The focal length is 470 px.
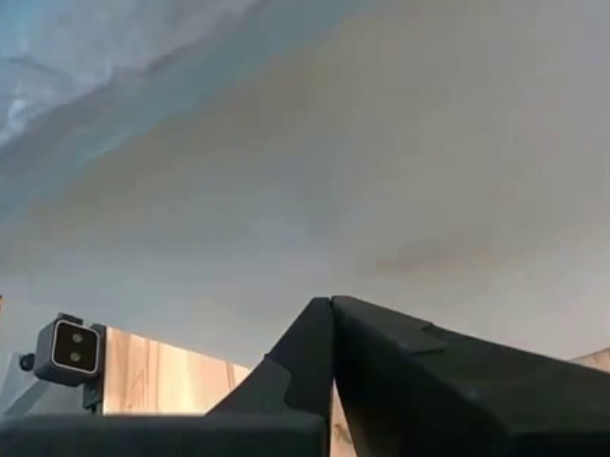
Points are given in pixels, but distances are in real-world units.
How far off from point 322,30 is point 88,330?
1.345 ft

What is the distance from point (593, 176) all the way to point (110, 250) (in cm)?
13.2

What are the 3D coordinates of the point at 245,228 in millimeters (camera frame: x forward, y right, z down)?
(117, -15, 0)

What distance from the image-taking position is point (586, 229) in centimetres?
15.3

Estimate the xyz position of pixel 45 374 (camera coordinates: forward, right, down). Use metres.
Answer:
(0.377, -0.218, 0.122)

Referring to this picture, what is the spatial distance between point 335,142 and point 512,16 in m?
0.042

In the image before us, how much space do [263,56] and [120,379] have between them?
38.3 cm

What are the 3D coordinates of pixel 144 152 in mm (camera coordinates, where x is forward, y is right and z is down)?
(95, -33, -16)

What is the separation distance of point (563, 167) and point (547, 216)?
2.0 centimetres

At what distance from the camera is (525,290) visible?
0.564 feet

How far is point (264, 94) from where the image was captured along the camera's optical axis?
0.092m

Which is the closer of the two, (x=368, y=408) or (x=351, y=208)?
(x=368, y=408)

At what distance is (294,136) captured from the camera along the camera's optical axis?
0.332ft

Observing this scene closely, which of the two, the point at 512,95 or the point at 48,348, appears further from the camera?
the point at 48,348

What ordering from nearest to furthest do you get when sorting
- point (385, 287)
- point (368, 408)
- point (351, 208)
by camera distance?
point (368, 408) → point (351, 208) → point (385, 287)

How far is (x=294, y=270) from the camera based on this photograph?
13.1 cm

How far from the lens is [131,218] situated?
107 millimetres

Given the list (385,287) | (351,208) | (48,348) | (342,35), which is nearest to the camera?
(342,35)

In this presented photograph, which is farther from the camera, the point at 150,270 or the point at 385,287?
the point at 385,287

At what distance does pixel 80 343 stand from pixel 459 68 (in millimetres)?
406

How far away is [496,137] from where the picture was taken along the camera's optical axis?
114 mm

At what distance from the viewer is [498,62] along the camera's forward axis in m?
0.099

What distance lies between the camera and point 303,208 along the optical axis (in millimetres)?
116
